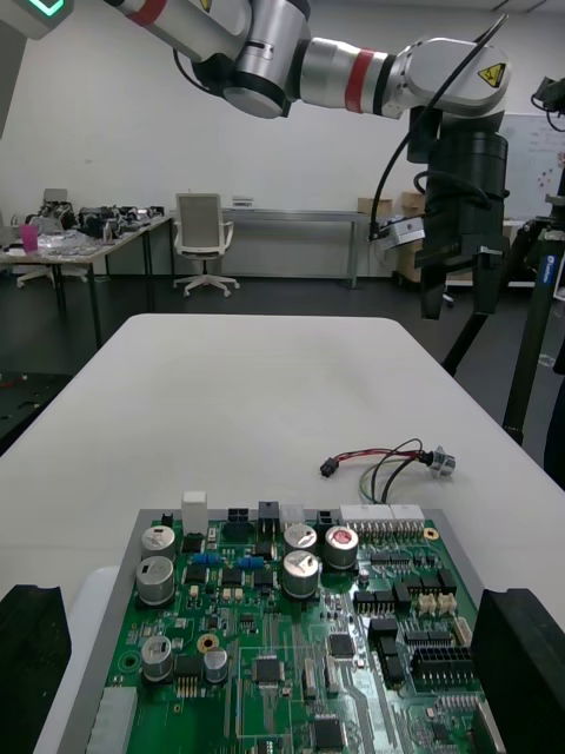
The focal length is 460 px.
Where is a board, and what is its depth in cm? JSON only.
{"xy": [256, 705], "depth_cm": 18.4}
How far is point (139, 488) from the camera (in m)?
0.541
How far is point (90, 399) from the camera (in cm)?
75.8
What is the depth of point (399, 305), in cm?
441.2
